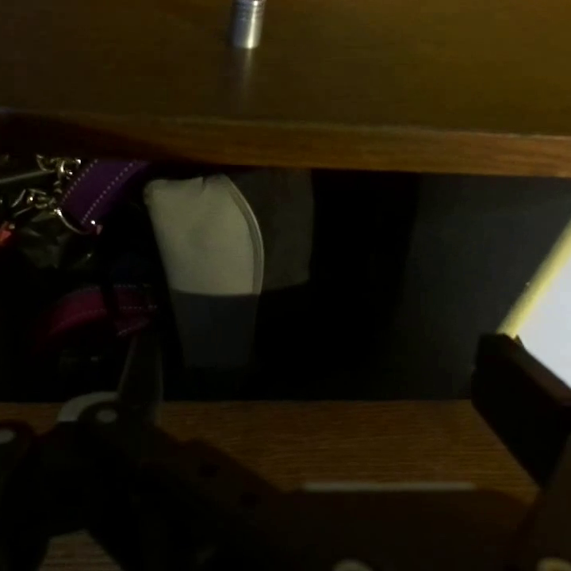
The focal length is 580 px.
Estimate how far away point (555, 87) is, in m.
0.20
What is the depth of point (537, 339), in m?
0.84
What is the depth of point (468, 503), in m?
0.09
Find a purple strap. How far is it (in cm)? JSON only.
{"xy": [93, 191], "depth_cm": 36.6}
